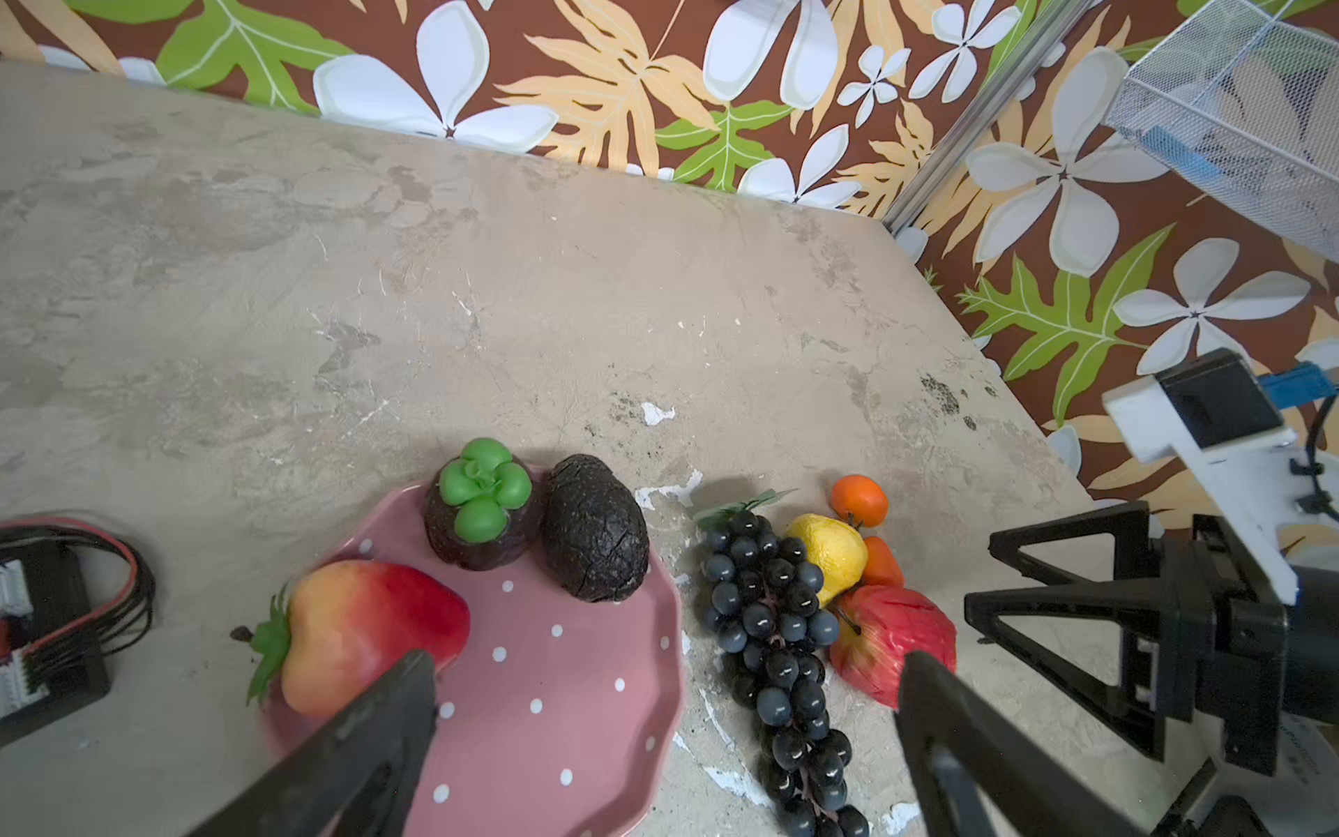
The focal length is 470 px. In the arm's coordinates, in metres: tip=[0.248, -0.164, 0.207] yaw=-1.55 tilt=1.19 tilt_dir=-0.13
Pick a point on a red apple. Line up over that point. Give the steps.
Red apple: pixel (371, 629)
Where the gripper would land: (528, 767)
Offset right in the image ≈ -0.077 m
Offset up in the image ≈ 0.037 m
Image right, in the arm's axes = (cos(yaw), sin(yaw)) = (cos(-1.55), sin(-1.55)) = (0.021, -1.000)
Image up, in the arm's axes = (-sin(yaw), cos(yaw)) = (1.000, 0.021)
Move = offset right × image right + offset up × image up = -0.077 × (0.021, -1.000) + 0.037 × (1.000, 0.021) = (0.035, 0.078) m
Goal = tip + move = (0.248, -0.164) + (0.035, 0.078) = (0.283, -0.086) m
Distance to move = √(0.035² + 0.078²) = 0.085 m
Lined up before moving (within 0.02 m)? 0.085 ≥ 0.02, so no
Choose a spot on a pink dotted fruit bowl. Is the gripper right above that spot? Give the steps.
Pink dotted fruit bowl: pixel (550, 695)
Where the gripper would land: (528, 767)
Offset right in the image ≈ 0.006 m
Offset up in the image ≈ 0.029 m
Image right, in the arm's axes = (cos(yaw), sin(yaw)) = (cos(-1.55), sin(-1.55)) = (0.021, -1.000)
Image up, in the arm's axes = (-sin(yaw), cos(yaw)) = (1.000, 0.021)
Move = offset right × image right + offset up × image up = 0.006 × (0.021, -1.000) + 0.029 × (1.000, 0.021) = (0.029, -0.005) m
Goal = tip + move = (0.248, -0.164) + (0.029, -0.005) = (0.277, -0.169) m
Distance to move = √(0.029² + (-0.005)²) = 0.029 m
Lined up (within 0.02 m)? 0.029 ≥ 0.02, so no
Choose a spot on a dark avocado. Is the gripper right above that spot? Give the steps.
Dark avocado: pixel (595, 537)
Where the gripper would land: (528, 767)
Offset right in the image ≈ 0.009 m
Offset up in the image ≈ 0.087 m
Image right, in the arm's axes = (cos(yaw), sin(yaw)) = (cos(-1.55), sin(-1.55)) = (0.021, -1.000)
Image up, in the arm's axes = (-sin(yaw), cos(yaw)) = (1.000, 0.021)
Move = offset right × image right + offset up × image up = 0.009 × (0.021, -1.000) + 0.087 × (1.000, 0.021) = (0.087, -0.007) m
Goal = tip + move = (0.248, -0.164) + (0.087, -0.007) = (0.335, -0.171) m
Distance to move = √(0.087² + (-0.007)²) = 0.087 m
Lined up (within 0.02 m)? 0.087 ≥ 0.02, so no
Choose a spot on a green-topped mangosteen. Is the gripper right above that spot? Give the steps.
Green-topped mangosteen: pixel (482, 516)
Where the gripper would land: (528, 767)
Offset right in the image ≈ -0.047 m
Offset up in the image ≈ 0.085 m
Image right, in the arm's axes = (cos(yaw), sin(yaw)) = (cos(-1.55), sin(-1.55)) = (0.021, -1.000)
Image up, in the arm's axes = (-sin(yaw), cos(yaw)) = (1.000, 0.021)
Move = offset right × image right + offset up × image up = -0.047 × (0.021, -1.000) + 0.085 × (1.000, 0.021) = (0.084, 0.049) m
Goal = tip + move = (0.248, -0.164) + (0.084, 0.049) = (0.332, -0.115) m
Distance to move = √(0.084² + 0.049²) = 0.097 m
Lined up (within 0.02 m)? 0.097 ≥ 0.02, so no
